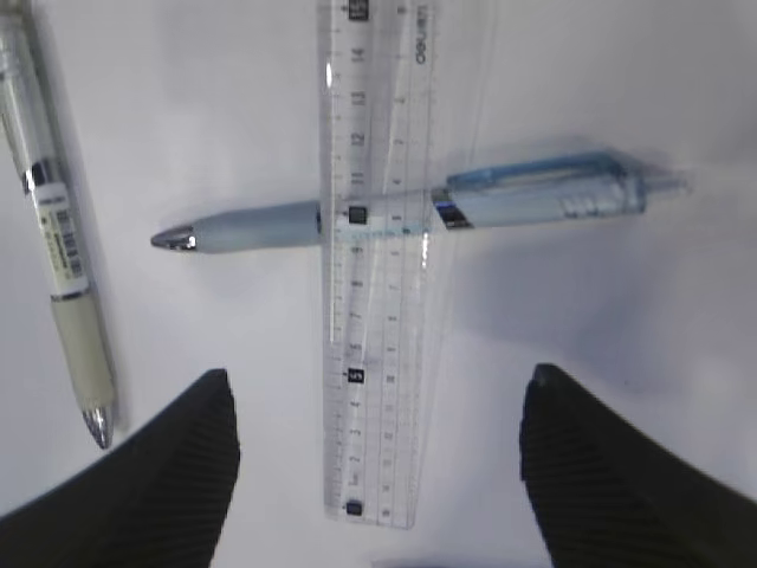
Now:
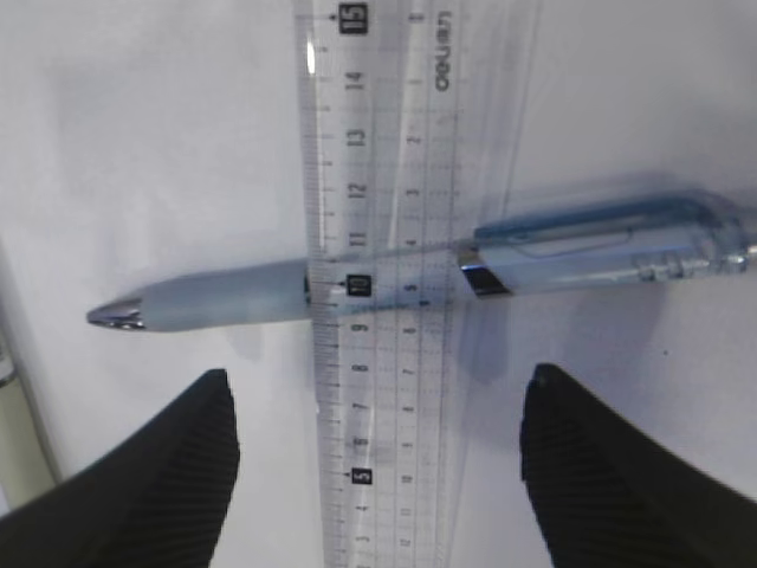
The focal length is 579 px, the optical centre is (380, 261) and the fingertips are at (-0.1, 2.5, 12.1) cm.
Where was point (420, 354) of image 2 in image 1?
[402, 273]
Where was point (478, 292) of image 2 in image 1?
[448, 225]
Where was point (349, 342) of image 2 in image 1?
[349, 262]
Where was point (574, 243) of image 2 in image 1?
[521, 188]
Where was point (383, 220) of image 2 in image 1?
[377, 163]
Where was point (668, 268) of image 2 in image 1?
[587, 208]
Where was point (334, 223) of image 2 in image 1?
[340, 164]
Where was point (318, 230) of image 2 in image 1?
[329, 170]
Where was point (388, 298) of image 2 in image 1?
[379, 226]
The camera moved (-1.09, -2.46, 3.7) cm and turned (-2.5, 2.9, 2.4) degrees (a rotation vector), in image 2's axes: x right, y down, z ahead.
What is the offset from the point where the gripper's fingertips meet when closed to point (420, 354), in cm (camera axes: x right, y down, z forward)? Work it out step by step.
In image 1: (402, 273)
Lens distortion: small
Corrected for the turn = (402, 273) rotated by (2.5, -2.9, -2.4) degrees = (373, 247)
Shift in y = 247 - 354 = -107 px
Pixels from centre = 247 - 261 = -14 px
Depth = (focal length * move down - pixels from centre * move ahead) / shift = (579 * (-2.46) - (-14) * 3.7) / (-107) = (-1424.34 - (-51.8)) / (-107) = -1372.54 / (-107) = 12.8 cm
Right of the camera = (x - centre x) * depth / focal length = (420 - 380) * 12.8 / 579 = 0.9 cm
Down from the camera = (y - centre y) * depth / focal length = (354 - 261) * 12.8 / 579 = 2.1 cm
Offset = (right, down, depth) - fingertips = (0.9, 2.1, 12.8) - (-0.1, 2.5, 12.1) = (1.0, -0.4, 0.7) cm
Between the fingers? maybe
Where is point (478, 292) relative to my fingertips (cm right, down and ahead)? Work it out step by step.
In image 1: (448, 225)
Lens distortion: small
Corrected for the turn = (448, 225) rotated by (2.5, -2.9, -2.4) degrees = (417, 198)
Shift in y = 198 - 292 = -94 px
Pixels from centre = 198 - 261 = -63 px
Depth = (focal length * move down - pixels from centre * move ahead) / shift = (579 * (-2.46) - (-63) * 3.7) / (-94) = (-1424.34 - (-233.1)) / (-94) = -1191.24 / (-94) = 12.7 cm
Right of the camera = (x - centre x) * depth / focal length = (478 - 380) * 12.7 / 579 = 2.1 cm
Down from the camera = (y - centre y) * depth / focal length = (292 - 261) * 12.7 / 579 = 0.7 cm
Offset = (right, down, depth) - fingertips = (2.1, 0.7, 12.7) - (-0.1, 2.5, 12.1) = (2.2, -1.8, 0.6) cm
Between the fingers? maybe
